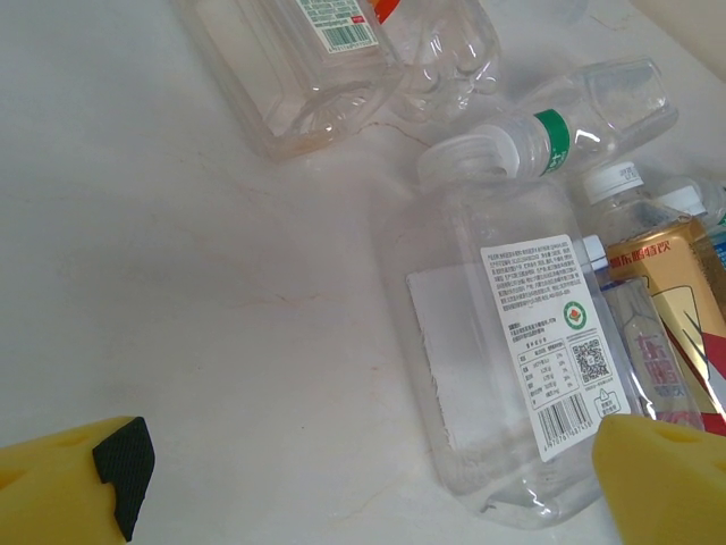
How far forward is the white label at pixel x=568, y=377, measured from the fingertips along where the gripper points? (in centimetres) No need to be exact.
roughly 8 cm

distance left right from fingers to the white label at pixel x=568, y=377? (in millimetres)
right: 83 mm

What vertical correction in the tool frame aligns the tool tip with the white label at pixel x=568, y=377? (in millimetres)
down: 48 mm

